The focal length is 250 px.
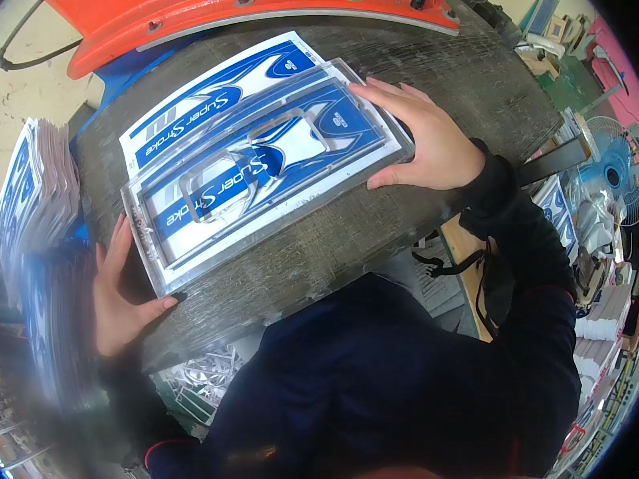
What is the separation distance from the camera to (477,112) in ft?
0.856

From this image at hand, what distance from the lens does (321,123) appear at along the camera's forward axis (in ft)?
0.814

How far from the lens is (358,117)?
24.9 centimetres

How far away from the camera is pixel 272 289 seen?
9.65 inches

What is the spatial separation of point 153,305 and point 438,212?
1.089ft

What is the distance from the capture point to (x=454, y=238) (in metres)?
0.588

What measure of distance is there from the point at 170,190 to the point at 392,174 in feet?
0.790

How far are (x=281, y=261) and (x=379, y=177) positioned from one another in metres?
0.129

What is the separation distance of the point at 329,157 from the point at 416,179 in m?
0.092

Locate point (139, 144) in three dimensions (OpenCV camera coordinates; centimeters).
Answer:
(-24.4, -13.3, 25.2)

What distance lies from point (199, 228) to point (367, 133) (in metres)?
0.209

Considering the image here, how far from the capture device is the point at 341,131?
0.248 m

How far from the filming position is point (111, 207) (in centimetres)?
24.7

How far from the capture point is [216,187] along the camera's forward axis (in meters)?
0.249

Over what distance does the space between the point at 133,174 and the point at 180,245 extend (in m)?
0.134

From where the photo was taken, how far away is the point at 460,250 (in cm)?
58.8

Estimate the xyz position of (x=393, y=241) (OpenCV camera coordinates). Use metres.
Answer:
(0.078, 0.002, 0.251)

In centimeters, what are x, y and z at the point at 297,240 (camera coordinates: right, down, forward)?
(-2.3, 0.1, 25.0)
